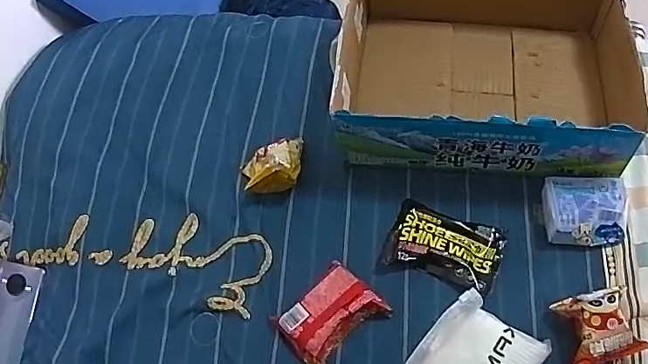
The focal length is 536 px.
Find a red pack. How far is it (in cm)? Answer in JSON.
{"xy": [331, 317], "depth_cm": 49.0}
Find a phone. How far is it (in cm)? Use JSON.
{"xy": [8, 324], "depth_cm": 47.5}
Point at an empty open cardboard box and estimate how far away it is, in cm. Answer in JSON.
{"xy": [491, 62], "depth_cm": 64.4}
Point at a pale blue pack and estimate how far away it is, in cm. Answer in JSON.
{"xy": [584, 210], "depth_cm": 53.2}
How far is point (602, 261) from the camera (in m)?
0.536
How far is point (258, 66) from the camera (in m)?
0.642
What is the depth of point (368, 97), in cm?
62.0
